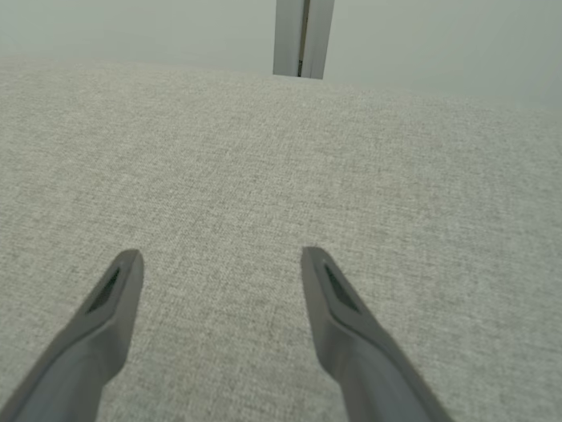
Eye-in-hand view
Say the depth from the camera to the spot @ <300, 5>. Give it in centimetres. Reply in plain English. 56.3 cm.
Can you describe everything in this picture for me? Two dark grey gripper fingers reach in from the bottom edge, spread apart with nothing between them. Beyond them is a wide, empty, speckled grey surface. At the top, a pale plain background is broken by a grey vertical strip with a dark gap in it.
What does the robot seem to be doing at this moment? No clear task is under way, as the open gripper is holding nothing and there is no object in front of it to pick up.
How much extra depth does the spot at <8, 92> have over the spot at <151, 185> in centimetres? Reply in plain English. Just about 7.4 cm.
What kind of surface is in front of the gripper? It is a flat, light grey surface with a fine speckled, fabric-like texture.
